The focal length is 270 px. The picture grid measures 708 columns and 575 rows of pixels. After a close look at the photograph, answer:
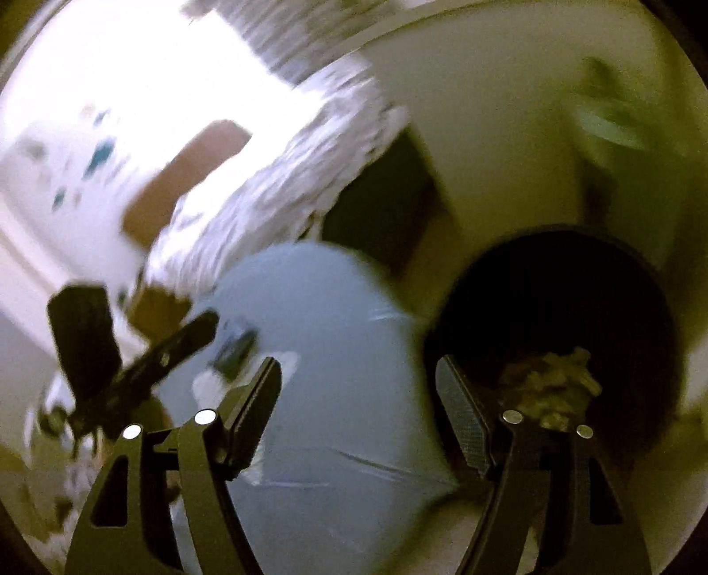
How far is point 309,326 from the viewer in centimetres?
27.8

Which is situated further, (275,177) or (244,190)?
(244,190)

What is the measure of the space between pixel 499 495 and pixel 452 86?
0.537 m

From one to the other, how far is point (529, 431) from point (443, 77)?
0.518 meters

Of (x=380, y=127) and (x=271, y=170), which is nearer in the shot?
(x=380, y=127)

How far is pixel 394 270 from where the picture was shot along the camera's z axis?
923 mm

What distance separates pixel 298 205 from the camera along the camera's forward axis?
2.331 feet

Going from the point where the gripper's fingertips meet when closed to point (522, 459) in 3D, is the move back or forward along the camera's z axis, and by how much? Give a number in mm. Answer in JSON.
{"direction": "back", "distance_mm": 76}

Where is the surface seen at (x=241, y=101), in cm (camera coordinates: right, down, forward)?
(-111.2, -189.2, 200.7)

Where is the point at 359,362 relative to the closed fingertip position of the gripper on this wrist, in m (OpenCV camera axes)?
(0.002, 0.018, 0.089)

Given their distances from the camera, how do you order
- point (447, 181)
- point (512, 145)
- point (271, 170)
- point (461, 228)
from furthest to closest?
1. point (271, 170)
2. point (461, 228)
3. point (447, 181)
4. point (512, 145)

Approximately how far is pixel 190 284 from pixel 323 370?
129.0 cm

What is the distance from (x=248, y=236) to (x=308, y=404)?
56.1 centimetres

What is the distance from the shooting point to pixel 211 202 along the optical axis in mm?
1737

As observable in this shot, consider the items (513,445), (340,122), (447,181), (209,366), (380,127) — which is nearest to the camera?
(513,445)

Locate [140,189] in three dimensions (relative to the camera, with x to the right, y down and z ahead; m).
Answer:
(-1.960, -0.961, 1.776)

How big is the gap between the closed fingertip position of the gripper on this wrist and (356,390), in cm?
8.5

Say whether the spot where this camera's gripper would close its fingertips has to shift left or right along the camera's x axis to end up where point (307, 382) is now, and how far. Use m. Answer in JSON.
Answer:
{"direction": "left", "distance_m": 0.045}

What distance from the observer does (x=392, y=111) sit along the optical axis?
884mm

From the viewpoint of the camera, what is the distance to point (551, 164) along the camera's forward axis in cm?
37.9

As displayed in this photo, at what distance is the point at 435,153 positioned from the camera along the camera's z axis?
0.524 m

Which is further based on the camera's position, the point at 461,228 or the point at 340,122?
the point at 340,122

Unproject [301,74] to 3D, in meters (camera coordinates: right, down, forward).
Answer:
(-0.408, -1.660, 1.533)

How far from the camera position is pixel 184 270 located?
4.275 feet

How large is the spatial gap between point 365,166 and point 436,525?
859mm

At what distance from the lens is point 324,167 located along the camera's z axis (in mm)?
759

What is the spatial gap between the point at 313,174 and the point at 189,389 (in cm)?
66.0
